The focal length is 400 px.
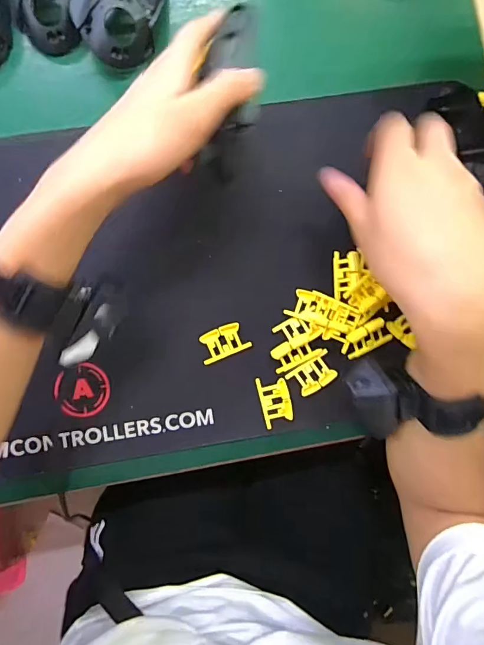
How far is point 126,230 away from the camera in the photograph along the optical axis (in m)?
0.345

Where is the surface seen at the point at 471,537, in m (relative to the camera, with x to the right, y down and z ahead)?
(0.177, 0.166, 0.309)

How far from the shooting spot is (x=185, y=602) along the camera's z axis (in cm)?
43.3

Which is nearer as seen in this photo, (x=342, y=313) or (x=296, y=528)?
(x=342, y=313)

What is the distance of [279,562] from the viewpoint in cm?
52.8

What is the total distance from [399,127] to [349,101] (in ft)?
0.351

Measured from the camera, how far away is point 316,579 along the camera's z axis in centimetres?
50.9

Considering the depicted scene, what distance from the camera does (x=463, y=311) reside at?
0.769 feet

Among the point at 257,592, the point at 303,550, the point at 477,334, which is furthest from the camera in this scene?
the point at 303,550

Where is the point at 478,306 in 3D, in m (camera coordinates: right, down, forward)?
(0.140, -0.009, 0.236)

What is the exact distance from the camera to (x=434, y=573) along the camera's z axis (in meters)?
0.305

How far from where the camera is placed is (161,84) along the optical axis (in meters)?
0.252

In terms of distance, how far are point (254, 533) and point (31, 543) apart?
831 mm

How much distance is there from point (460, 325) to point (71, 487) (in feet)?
1.113

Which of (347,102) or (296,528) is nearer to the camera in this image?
(347,102)

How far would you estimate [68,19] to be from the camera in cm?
36.2

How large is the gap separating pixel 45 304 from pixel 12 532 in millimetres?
1075

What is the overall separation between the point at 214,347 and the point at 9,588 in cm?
108.7

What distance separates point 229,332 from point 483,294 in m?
0.196

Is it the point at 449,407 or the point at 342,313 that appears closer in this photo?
the point at 449,407

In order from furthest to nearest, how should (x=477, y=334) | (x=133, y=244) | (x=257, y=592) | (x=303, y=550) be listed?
(x=303, y=550), (x=257, y=592), (x=133, y=244), (x=477, y=334)

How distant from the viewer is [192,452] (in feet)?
1.274

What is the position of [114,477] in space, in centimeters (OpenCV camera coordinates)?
(-11.9, 14.5, 37.3)
